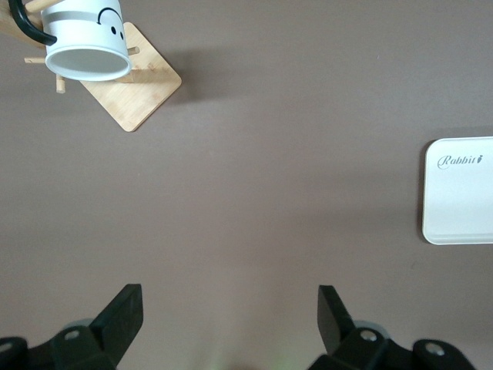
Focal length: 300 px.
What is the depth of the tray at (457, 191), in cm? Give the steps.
True size ≈ 22.2 cm
Edge pixels: (457, 138), (457, 244)
Size in the image = 244 - 138 = 106 px
Distance = focal length · true size / size in the image = 300 · 22.2 / 106 = 62.8 cm
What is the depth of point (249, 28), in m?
0.59
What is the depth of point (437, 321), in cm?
66.0
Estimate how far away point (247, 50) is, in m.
0.60
